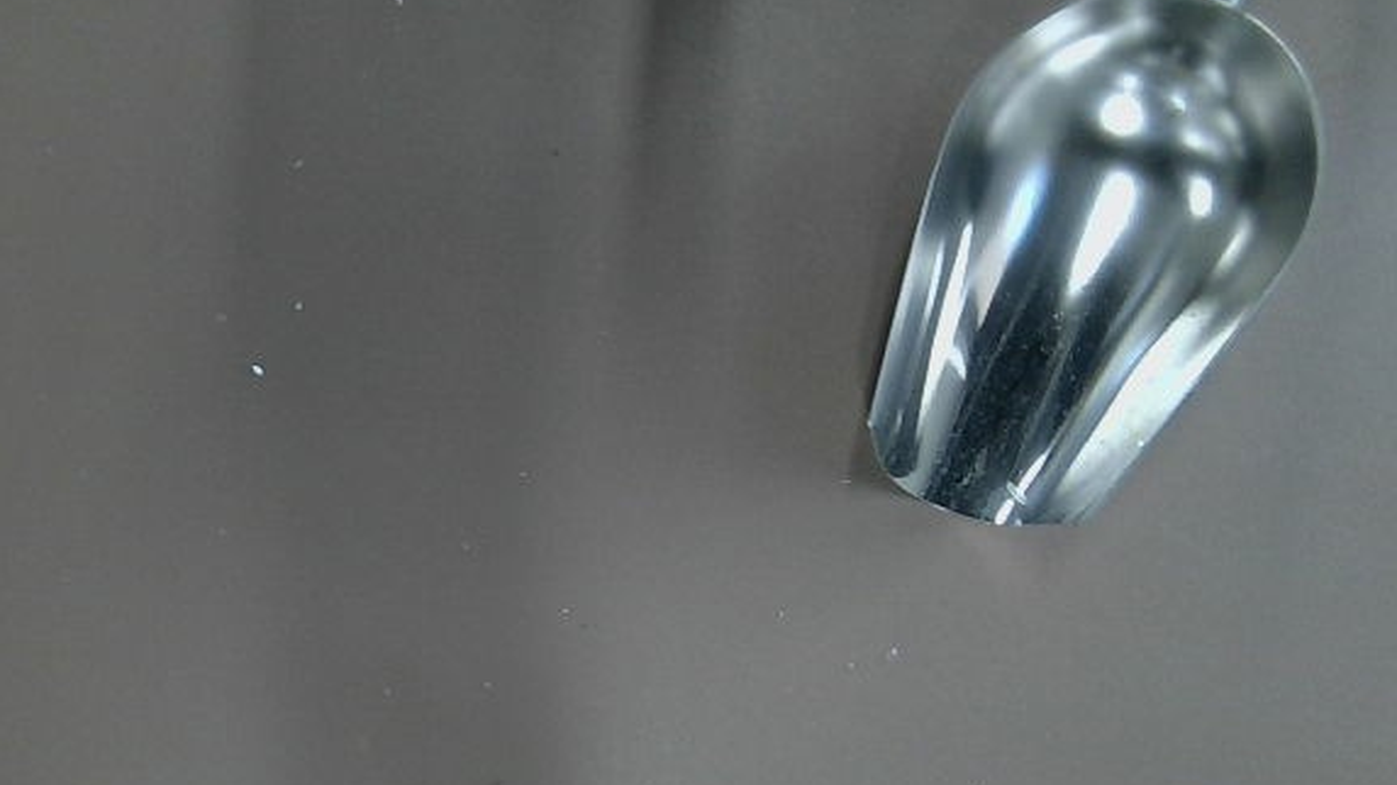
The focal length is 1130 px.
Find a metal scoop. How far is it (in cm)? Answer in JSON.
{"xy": [1091, 262], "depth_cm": 31.7}
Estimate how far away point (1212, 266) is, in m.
0.312
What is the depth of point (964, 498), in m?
0.334
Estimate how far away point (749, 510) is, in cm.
34.6
